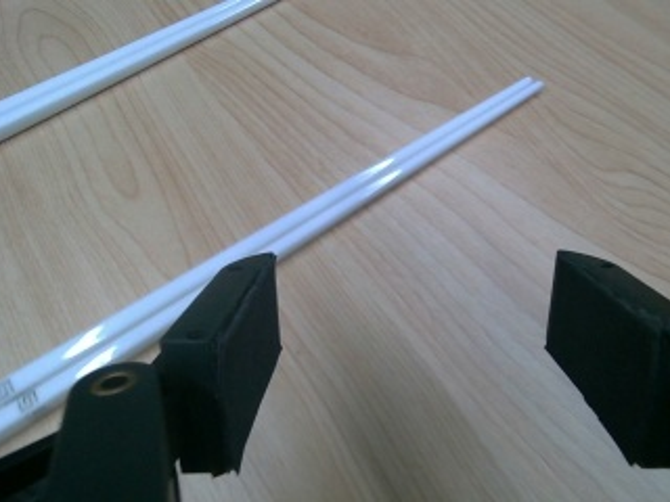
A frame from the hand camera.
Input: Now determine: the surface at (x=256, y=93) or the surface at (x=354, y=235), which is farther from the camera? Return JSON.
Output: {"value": "surface at (x=256, y=93)"}
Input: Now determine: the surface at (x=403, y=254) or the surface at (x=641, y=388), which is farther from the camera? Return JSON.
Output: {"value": "surface at (x=403, y=254)"}
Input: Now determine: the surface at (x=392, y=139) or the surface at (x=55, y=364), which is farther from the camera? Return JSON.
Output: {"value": "surface at (x=392, y=139)"}
